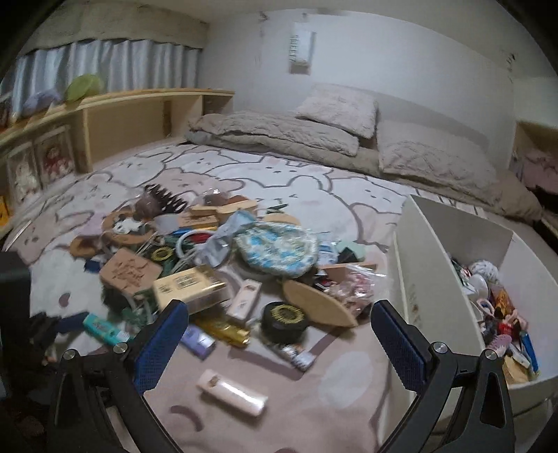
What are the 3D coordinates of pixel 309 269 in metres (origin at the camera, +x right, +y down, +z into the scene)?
(0.035, 0.036, 0.264)

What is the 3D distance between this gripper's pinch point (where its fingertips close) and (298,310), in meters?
0.097

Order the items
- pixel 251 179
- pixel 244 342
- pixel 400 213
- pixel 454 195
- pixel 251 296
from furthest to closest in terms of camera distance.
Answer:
pixel 454 195 > pixel 251 179 > pixel 400 213 > pixel 251 296 > pixel 244 342

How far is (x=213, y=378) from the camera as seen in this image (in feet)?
0.460

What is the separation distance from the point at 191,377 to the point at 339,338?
0.498 ft

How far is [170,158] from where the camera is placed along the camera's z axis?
731mm

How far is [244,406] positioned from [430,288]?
17.8cm

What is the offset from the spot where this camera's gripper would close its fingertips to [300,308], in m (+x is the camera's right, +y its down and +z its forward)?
(0.020, 0.037, 0.093)

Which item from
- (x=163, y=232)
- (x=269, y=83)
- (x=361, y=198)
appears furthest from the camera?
(x=269, y=83)

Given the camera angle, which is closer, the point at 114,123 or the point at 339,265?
the point at 339,265

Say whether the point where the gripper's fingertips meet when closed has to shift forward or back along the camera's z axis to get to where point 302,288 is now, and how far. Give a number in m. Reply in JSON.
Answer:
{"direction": "forward", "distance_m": 0.102}

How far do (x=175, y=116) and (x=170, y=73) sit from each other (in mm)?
326

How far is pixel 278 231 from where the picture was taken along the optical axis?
0.975 feet

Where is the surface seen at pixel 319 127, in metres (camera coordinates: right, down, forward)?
(0.175, -0.511, 0.871)

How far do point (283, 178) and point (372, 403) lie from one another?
0.591m

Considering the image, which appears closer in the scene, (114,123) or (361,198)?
(361,198)

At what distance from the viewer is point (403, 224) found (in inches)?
11.08

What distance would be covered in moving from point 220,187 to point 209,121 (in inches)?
25.31

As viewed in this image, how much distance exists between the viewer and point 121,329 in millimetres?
175

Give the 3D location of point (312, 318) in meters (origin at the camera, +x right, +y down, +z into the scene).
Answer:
(0.033, 0.083, 0.218)

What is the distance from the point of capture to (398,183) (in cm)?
73.7

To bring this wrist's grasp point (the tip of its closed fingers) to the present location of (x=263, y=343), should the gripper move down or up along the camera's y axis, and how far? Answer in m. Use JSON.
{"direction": "down", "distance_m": 0.066}

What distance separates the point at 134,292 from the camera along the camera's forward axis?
0.207 m

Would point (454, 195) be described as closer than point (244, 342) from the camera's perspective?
No

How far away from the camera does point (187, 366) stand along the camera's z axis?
0.534 feet

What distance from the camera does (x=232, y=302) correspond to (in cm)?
23.9

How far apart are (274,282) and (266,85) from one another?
1.328 m
